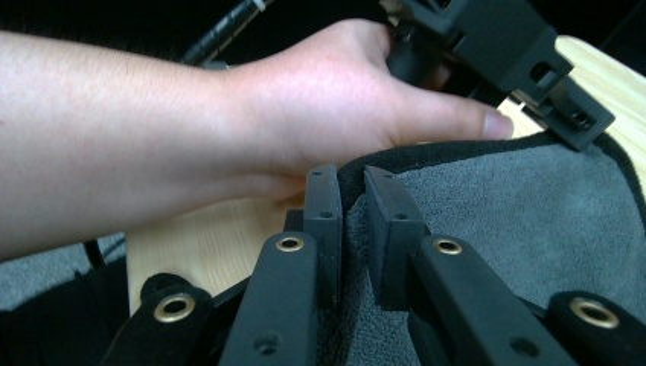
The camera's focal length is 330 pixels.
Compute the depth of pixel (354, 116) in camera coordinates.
13.3 cm
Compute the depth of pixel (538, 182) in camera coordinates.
15.7 cm
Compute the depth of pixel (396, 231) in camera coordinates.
7.4 cm
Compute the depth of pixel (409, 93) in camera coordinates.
14.0 cm
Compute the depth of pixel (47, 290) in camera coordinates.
26.2 cm
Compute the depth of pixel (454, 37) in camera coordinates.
13.0 cm
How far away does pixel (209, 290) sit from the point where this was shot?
17.3 cm
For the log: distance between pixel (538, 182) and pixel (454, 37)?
8.2 cm
